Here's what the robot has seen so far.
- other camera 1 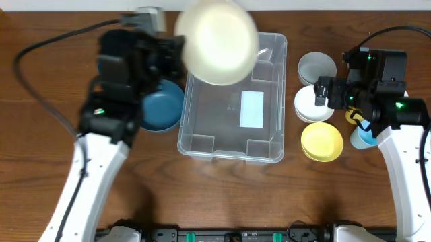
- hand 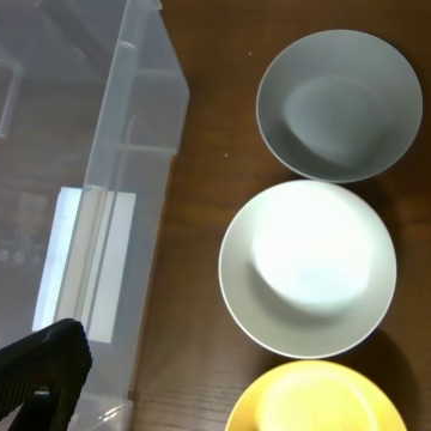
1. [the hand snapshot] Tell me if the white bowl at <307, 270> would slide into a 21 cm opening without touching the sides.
Yes.
